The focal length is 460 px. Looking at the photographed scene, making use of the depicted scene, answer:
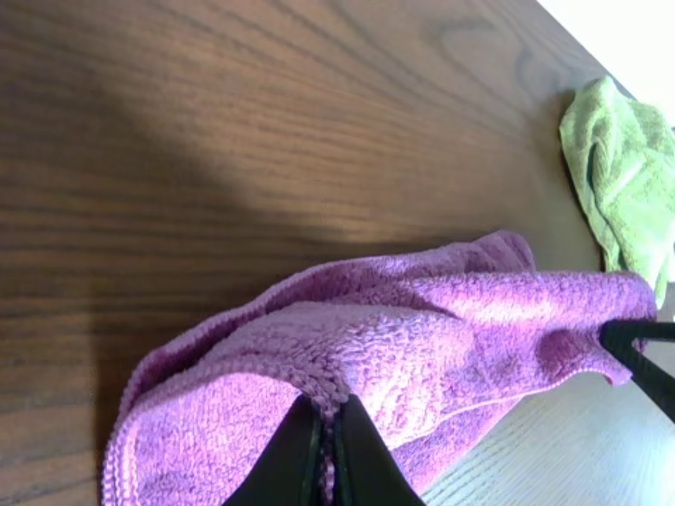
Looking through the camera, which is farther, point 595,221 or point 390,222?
point 595,221

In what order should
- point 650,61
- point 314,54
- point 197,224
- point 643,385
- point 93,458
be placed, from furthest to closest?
point 650,61 > point 643,385 > point 314,54 > point 197,224 > point 93,458

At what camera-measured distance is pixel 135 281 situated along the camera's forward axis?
140mm

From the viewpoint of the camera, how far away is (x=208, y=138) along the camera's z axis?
0.164 metres

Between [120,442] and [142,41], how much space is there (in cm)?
12.6

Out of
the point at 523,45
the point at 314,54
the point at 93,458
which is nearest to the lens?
the point at 93,458

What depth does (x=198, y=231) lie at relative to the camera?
0.517ft

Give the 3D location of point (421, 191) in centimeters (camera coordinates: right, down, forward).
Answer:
(4.7, -3.5, 26.0)

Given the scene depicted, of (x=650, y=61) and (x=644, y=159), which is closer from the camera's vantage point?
(x=644, y=159)

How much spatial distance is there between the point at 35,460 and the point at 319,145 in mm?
153

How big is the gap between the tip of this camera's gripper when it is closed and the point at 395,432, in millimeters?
64

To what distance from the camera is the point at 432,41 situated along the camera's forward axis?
289 millimetres

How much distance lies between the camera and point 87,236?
0.430 feet

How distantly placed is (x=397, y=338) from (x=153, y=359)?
0.241 feet

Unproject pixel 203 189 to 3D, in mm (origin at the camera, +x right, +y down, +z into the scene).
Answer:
(-48, -23, 160)

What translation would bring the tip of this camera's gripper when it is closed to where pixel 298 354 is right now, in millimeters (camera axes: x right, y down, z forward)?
(-5, -10, 11)

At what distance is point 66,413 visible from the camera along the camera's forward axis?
0.122 meters

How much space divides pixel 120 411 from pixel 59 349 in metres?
0.024

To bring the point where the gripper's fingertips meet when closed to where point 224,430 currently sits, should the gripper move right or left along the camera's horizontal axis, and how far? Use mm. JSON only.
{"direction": "left", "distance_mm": 29}

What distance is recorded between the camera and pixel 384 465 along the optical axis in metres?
0.064

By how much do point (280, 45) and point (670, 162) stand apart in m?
0.461

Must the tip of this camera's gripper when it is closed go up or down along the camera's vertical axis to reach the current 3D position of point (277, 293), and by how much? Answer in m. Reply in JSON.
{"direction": "up", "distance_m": 0.020}

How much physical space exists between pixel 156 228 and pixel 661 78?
0.864 m

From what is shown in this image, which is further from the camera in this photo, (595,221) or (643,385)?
(595,221)

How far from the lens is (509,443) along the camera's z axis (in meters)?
0.304

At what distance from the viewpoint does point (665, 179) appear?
0.476 metres

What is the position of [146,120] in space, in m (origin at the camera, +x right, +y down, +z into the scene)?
(-0.063, -0.044, 0.148)
